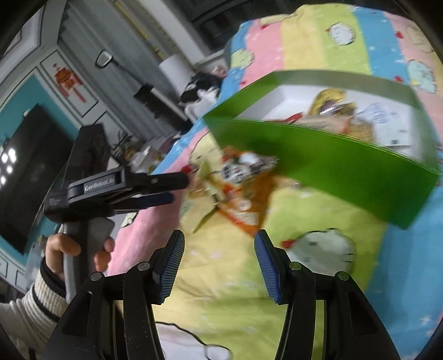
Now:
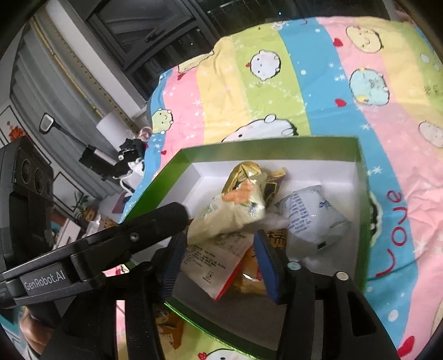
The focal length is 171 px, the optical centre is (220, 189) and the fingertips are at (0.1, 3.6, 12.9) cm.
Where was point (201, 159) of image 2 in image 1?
[291, 82]
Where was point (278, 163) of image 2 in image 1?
[358, 95]
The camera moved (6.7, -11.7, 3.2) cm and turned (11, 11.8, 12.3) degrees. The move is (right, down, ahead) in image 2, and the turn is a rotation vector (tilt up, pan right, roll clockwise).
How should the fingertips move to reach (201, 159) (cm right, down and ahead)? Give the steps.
Same point in image 1: (291, 82)
Lens distortion: too large to triangulate
Depth by eye ≈ 28.5 cm
Right of the camera = (x - centre x) * depth / focal length = (201 - 220) * 28.5 / 171 = -3.2 cm
Down from the camera = (y - centre y) * depth / focal length = (159 - 189) * 28.5 / 171 = -5.0 cm
Offset = (right, down, depth) - fingertips = (-3.2, -5.0, 28.5) - (0.1, 3.6, 12.9) = (-3.3, -8.6, 15.6) cm
Would the fingertips close on that exact spot? no
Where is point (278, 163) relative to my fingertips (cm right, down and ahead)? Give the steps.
Same point in image 1: (358, 95)
Lens distortion: too large to triangulate
Depth by eye ≈ 21.1 cm
Right of the camera ≈ 7.5 cm
Down from the camera ≈ -3.4 cm
Offset = (right, down, depth) - fingertips = (7.5, -3.4, 21.1) - (0.1, 3.6, 12.9) = (7.4, -7.0, 8.2) cm
Would the fingertips close on that exact spot? no
